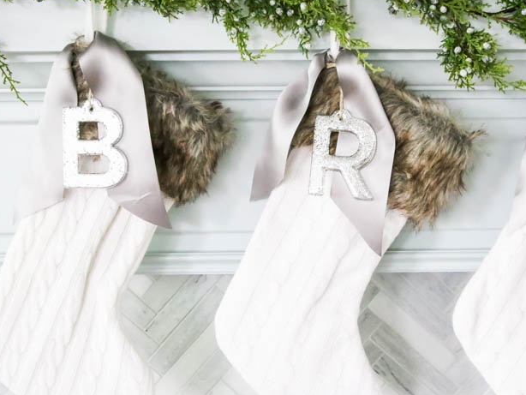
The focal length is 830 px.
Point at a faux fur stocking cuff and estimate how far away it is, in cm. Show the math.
Pixel: (415, 144)
Opposite edges: (319, 77), (462, 187)
Apparent size = √((462 - 319)² + (187 - 77)²) = 180 px
True size ≈ 22.0 cm
Distance from the camera = focal length · true size / apparent size = 830 · 22.0 / 180 = 101.4 cm
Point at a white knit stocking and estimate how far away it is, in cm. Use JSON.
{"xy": [305, 312], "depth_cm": 105.7}
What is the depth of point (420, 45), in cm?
99.0
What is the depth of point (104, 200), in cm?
102.2
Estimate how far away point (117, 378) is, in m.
1.056
